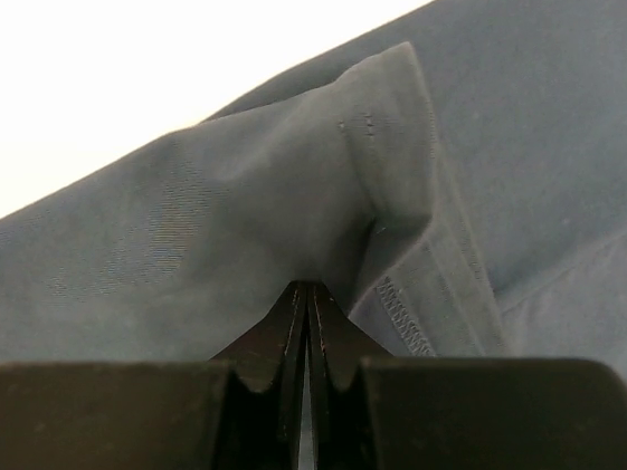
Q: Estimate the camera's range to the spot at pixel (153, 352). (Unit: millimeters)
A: The spot at pixel (153, 352) sits about 143 mm away.
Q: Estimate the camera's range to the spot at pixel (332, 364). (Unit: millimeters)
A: The spot at pixel (332, 364) sits about 78 mm away.
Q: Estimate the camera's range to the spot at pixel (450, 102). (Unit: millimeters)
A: The spot at pixel (450, 102) sits about 136 mm away.
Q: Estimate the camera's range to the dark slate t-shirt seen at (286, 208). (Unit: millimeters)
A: The dark slate t-shirt seen at (286, 208) sits about 125 mm away.
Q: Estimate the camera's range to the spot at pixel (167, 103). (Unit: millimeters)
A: The spot at pixel (167, 103) sits about 130 mm away.
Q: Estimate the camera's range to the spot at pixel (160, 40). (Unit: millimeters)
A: The spot at pixel (160, 40) sits about 125 mm away.
